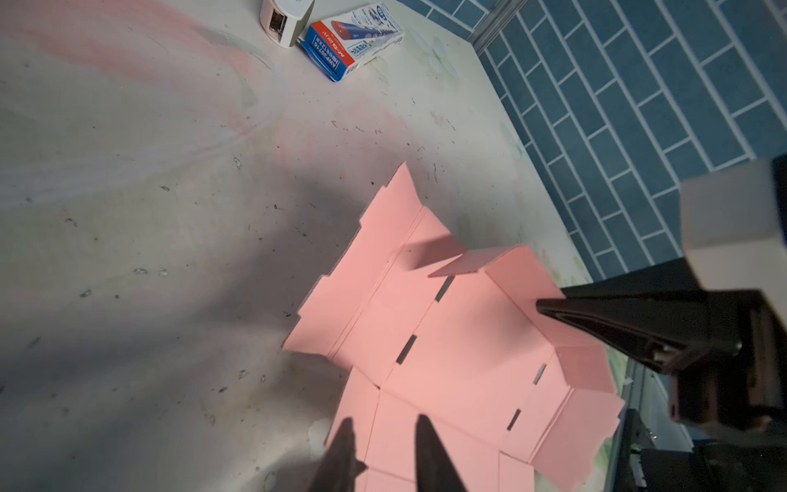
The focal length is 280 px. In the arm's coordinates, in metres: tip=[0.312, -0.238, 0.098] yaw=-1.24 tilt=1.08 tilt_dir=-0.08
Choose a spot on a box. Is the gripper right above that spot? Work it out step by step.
Box: pixel (345, 39)
Where the gripper would land: (286, 427)
Error right in the image ≈ 0.001 m
Error up in the image ≈ 0.342 m
Image right, in the arm's axes = (cos(yaw), sin(yaw)) = (cos(-1.24), sin(-1.24)) = (0.325, -0.946)
Image up, in the arm's axes = (-sin(yaw), cos(yaw)) = (0.946, 0.325)
Move = error right × image right + error up × image up = 0.001 × (0.325, -0.946) + 0.342 × (0.946, 0.325) = (0.324, 0.110) m
New position = tip + move = (0.312, -0.238) + (0.324, 0.110) = (0.636, -0.128) m
Distance to move = √(0.324² + 0.110²) = 0.342 m
Lined up (within 0.02 m)? 0.342 ≥ 0.02, so no
